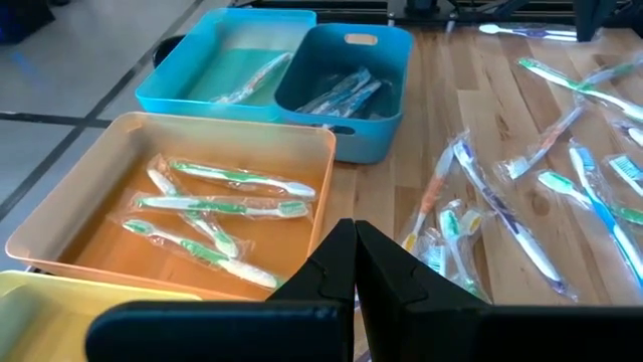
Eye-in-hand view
The front-to-back separation from the spot at pixel column 576, row 231 back to the spot at pixel column 78, row 153 is 138.6 centimeters.
In the real scene, the spot at pixel column 78, row 153 and the spot at pixel column 576, row 231 are separated by 208.8 centimeters, point to point.
The front-to-back separation from the spot at pixel column 32, row 314 back to the spot at pixel column 23, row 78 is 195.4 centimeters.
The spot at pixel column 32, row 314 lies at a distance from the spot at pixel column 23, row 78 of about 280.5 centimeters.
The z-distance from the camera to the spot at pixel column 333, row 36 is 46.6 centimeters.
The camera depth at the spot at pixel column 63, row 135 is 180.7 centimeters.
The estimated distance from the spot at pixel column 63, row 313 to the spot at pixel column 63, row 135 is 199.1 centimeters.
